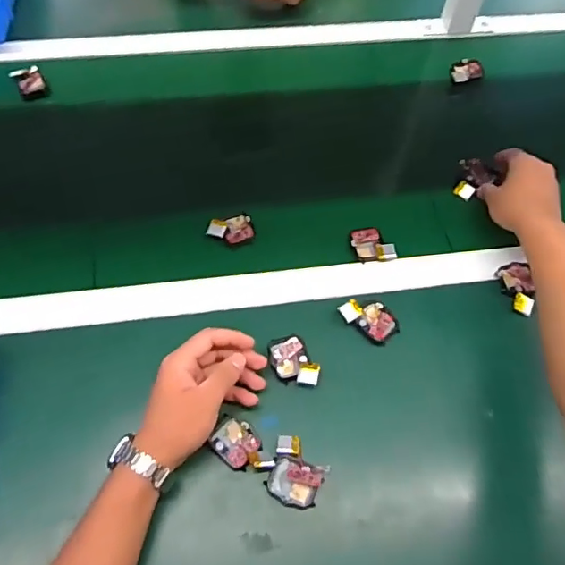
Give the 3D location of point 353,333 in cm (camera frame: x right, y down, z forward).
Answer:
(7.3, 5.3, 53.7)

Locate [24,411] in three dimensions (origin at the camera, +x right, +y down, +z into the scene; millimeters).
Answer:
(-243, 122, 493)

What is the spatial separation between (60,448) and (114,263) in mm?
201

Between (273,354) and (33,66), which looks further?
(33,66)

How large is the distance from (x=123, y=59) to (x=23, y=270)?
0.356 meters

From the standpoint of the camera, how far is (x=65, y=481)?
1.604 ft

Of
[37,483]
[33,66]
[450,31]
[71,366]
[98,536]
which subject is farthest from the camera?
[450,31]

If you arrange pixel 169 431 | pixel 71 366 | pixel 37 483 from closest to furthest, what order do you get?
1. pixel 169 431
2. pixel 37 483
3. pixel 71 366

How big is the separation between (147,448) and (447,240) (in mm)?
404

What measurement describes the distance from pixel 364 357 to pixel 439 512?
15.4 centimetres

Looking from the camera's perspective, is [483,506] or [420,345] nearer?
[483,506]

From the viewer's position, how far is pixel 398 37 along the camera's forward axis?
82.6 cm

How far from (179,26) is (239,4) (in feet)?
0.349

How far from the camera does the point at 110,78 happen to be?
752 mm

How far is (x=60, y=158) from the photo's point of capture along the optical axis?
28.35 inches

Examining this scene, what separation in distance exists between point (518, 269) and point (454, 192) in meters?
0.132

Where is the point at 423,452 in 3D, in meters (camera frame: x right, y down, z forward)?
(0.130, 0.157, 0.481)

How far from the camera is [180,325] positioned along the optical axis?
1.911 ft

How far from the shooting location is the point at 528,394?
0.532 m

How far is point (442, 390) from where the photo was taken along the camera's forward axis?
0.511 meters

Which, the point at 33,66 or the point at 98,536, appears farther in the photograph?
the point at 33,66

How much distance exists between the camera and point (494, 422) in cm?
50.8

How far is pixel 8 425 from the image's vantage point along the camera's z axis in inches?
18.93
